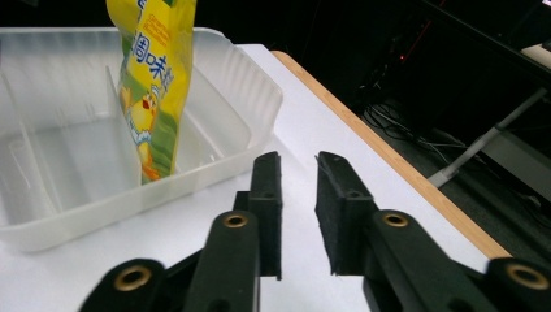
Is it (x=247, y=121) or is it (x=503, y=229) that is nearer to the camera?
(x=247, y=121)

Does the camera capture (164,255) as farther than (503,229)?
No

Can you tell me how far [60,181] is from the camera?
0.239m

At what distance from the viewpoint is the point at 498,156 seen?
4.520 feet

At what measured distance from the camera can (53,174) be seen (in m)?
0.241

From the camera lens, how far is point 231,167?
0.271 metres

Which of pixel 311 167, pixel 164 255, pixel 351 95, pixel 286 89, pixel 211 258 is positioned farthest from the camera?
pixel 351 95

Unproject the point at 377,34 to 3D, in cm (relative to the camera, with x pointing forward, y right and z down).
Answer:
(135.2, 49.3, -58.3)

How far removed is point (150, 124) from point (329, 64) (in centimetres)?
141.3

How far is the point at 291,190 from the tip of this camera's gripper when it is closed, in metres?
0.203

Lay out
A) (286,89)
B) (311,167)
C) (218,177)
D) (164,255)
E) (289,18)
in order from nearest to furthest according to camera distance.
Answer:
(164,255) < (218,177) < (311,167) < (286,89) < (289,18)

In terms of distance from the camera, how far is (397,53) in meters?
1.718

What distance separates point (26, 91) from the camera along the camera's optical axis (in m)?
0.242

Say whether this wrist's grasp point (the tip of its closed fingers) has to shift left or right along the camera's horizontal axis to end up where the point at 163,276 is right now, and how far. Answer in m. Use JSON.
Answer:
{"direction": "left", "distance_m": 0.031}

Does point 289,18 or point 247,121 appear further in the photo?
point 289,18

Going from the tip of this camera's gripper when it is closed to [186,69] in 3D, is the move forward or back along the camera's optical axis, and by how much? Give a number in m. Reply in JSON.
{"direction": "forward", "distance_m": 0.056}

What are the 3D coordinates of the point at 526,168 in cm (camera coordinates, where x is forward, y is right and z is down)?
(131.1, 117.8, 5.9)

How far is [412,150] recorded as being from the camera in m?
1.682

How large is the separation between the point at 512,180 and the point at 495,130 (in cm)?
55.6

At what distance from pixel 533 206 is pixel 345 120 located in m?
1.862

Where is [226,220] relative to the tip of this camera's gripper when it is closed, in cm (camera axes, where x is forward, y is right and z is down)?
(-4.3, -2.1, 0.9)

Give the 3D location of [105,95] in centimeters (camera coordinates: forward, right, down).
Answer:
(28.7, -17.3, -6.2)

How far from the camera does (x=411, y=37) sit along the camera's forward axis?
5.582 feet

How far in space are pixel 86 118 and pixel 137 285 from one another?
0.969 feet

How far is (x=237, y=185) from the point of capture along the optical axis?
11.59 inches

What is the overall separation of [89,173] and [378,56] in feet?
4.895

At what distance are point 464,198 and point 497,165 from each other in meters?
0.381
